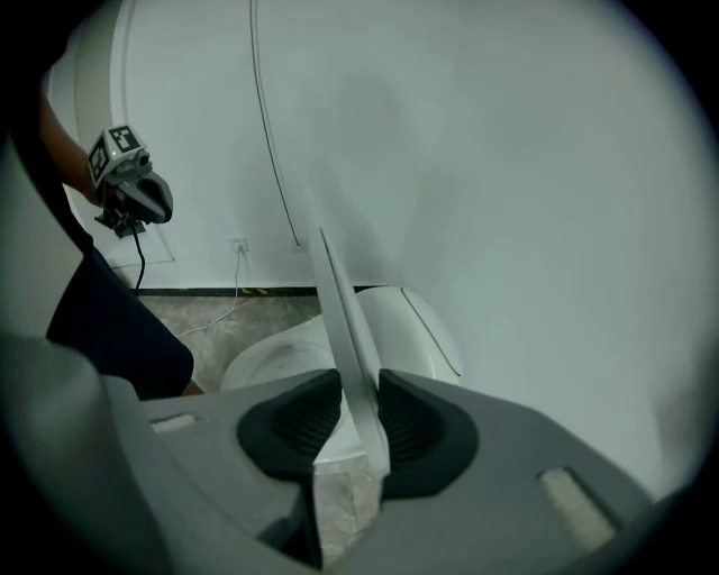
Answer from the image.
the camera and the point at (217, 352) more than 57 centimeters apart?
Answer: Yes
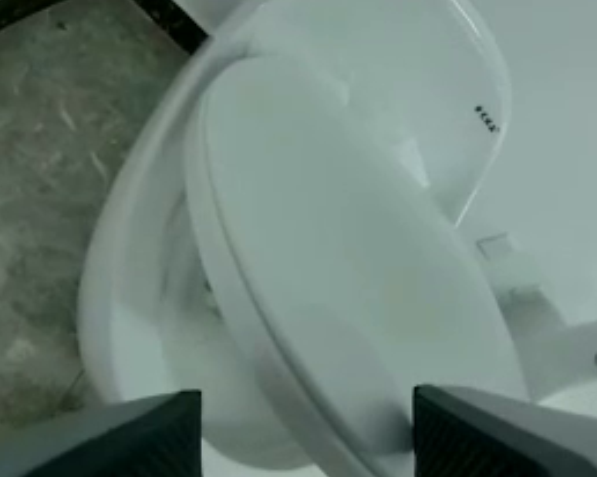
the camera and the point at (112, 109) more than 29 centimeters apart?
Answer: Yes
